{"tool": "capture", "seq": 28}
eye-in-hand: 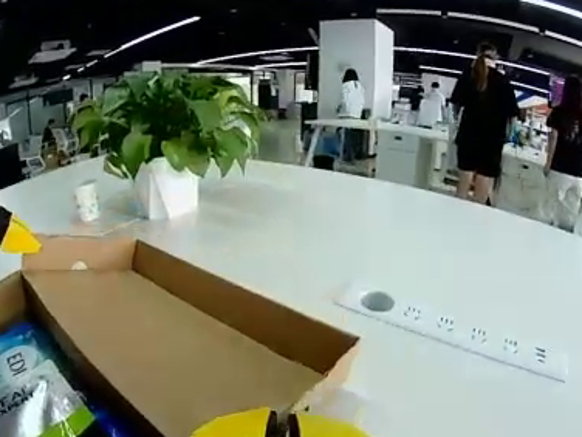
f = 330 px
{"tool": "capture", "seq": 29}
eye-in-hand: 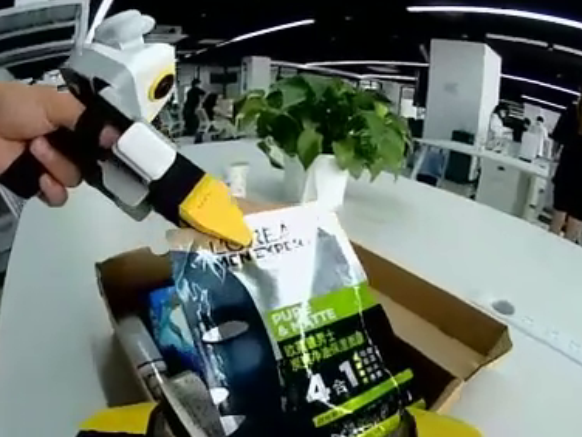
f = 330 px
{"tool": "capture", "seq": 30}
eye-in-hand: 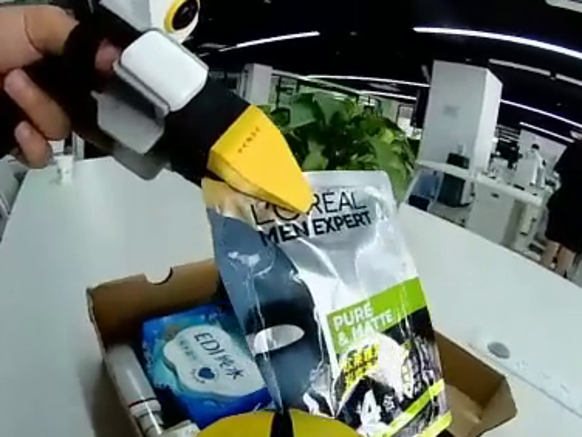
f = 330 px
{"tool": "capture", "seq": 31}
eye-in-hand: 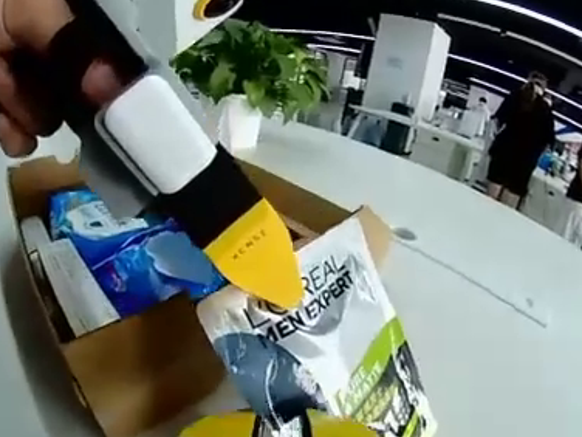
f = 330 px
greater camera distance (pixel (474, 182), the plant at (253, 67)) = pixel (474, 182)
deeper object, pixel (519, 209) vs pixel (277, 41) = pixel (519, 209)
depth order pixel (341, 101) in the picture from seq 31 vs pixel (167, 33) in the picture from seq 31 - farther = pixel (341, 101) in the picture from seq 31
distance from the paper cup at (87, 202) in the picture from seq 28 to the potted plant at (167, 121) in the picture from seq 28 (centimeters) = 27
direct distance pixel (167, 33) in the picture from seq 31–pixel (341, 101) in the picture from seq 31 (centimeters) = 611
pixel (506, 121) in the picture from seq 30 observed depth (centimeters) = 547
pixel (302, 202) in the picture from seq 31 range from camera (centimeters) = 40
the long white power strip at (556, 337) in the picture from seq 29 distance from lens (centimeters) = 32
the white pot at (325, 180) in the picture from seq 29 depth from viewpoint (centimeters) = 70
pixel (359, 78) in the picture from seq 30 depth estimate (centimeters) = 582
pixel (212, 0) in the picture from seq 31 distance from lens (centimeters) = 11
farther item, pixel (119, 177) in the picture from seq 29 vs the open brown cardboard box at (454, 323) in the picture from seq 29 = open brown cardboard box at (454, 323) in the picture from seq 29
